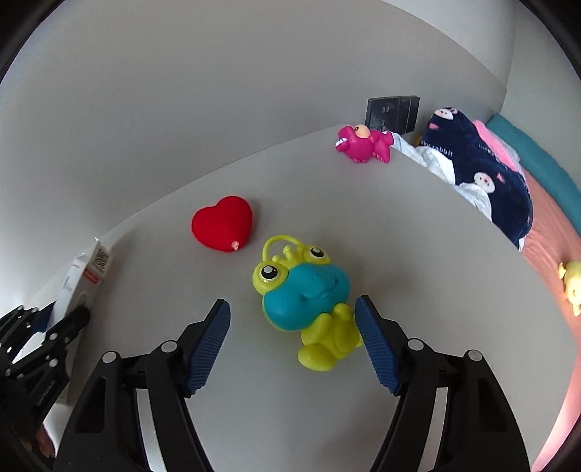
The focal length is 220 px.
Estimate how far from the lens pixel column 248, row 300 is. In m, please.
0.145
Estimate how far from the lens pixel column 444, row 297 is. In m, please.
0.138
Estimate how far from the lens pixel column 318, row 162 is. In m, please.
0.234
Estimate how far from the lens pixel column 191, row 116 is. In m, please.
0.173
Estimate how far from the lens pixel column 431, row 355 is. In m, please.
0.061
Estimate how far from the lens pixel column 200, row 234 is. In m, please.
0.157
